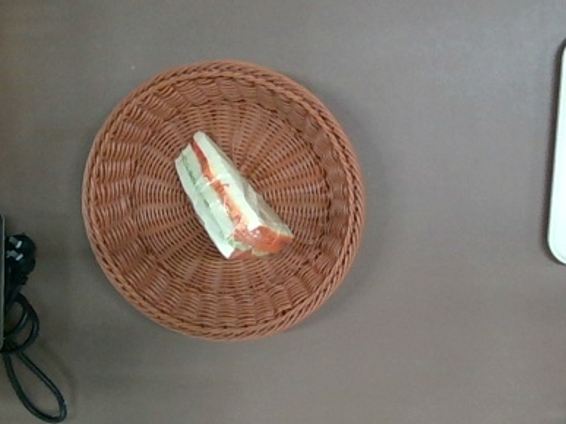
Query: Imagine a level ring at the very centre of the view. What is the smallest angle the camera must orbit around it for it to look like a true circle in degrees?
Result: 9°
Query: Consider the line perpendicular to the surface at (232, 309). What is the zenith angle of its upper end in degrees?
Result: 42°
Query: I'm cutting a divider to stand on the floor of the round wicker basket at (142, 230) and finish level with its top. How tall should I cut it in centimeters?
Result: 4.1 cm
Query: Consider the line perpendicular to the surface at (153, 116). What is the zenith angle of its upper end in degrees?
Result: 39°
